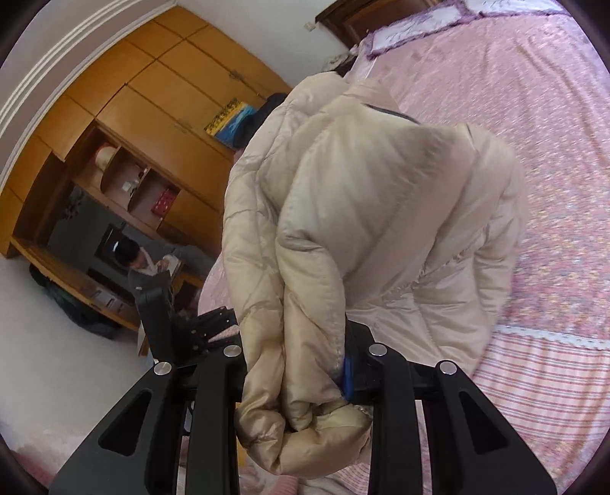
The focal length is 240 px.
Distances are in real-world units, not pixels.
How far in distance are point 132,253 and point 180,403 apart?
149.9cm

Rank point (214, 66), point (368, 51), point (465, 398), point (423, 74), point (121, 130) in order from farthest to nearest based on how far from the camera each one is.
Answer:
point (214, 66)
point (121, 130)
point (368, 51)
point (423, 74)
point (465, 398)

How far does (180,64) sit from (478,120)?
2369 millimetres

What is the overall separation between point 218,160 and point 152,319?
6.222 feet

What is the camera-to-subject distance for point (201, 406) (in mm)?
54

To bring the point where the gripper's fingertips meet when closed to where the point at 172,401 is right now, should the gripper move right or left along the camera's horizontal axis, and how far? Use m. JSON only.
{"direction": "left", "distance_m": 0.045}

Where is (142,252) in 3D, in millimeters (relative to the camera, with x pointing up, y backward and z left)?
(-17, -1310, 1069)

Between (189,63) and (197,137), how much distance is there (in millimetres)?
845

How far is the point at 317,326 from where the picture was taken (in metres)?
0.082

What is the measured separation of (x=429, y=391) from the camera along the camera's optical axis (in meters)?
0.063

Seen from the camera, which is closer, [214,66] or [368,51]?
[368,51]

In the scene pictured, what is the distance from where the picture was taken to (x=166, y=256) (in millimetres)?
1406

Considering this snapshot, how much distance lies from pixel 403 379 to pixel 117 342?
2126mm

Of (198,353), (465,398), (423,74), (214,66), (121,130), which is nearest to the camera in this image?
(465,398)

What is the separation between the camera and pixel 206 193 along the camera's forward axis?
1.789 meters

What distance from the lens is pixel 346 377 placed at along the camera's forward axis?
7.2cm

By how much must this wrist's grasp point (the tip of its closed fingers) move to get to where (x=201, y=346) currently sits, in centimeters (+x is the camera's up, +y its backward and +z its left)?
(-7.1, -10.0, 11.3)

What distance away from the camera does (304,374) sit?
7.3cm

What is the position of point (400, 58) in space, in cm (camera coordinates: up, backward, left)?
(83.5, -70.7, -42.5)

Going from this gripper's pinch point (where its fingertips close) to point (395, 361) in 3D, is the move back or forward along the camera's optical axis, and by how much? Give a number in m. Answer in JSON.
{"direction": "back", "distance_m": 0.057}

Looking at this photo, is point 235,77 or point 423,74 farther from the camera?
point 235,77

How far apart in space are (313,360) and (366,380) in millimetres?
20

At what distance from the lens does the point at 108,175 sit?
1506 millimetres

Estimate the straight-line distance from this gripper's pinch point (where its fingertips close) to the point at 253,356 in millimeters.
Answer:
57

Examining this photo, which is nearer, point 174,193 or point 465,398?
point 465,398

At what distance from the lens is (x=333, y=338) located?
8.0 cm

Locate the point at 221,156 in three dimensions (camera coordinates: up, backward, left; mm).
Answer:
(797, -1813, 690)
